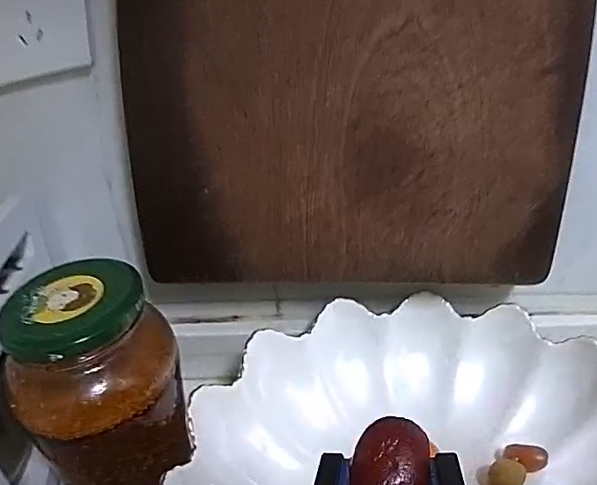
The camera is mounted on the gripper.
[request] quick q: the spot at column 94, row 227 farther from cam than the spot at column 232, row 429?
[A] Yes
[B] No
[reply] A
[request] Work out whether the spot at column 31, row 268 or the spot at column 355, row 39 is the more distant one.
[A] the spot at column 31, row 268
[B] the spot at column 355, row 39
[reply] A
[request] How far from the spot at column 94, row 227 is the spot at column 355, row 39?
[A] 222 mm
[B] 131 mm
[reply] A
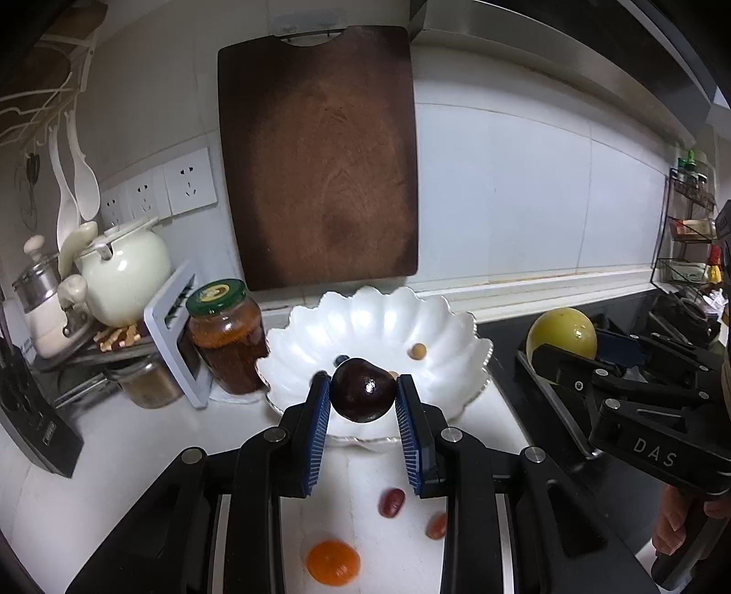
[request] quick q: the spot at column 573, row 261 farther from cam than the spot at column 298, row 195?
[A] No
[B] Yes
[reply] B
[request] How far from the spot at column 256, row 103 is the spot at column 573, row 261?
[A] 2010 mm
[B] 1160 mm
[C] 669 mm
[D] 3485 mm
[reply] C
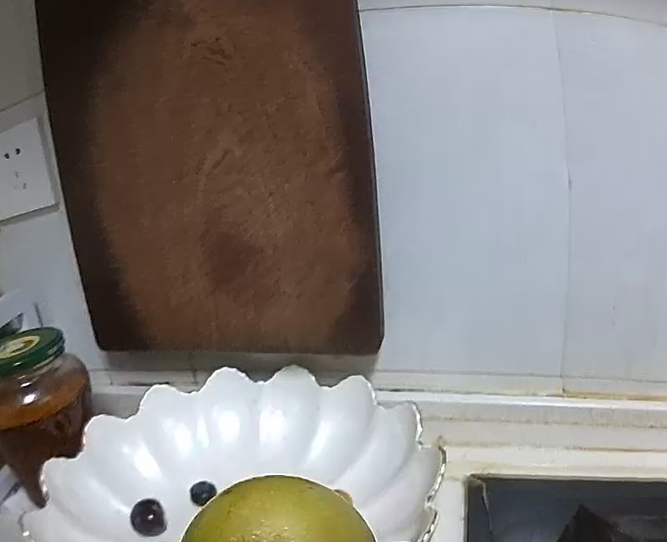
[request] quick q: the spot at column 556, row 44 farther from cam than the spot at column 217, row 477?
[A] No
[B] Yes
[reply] A
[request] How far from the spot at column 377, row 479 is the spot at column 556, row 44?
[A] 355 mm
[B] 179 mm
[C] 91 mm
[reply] A
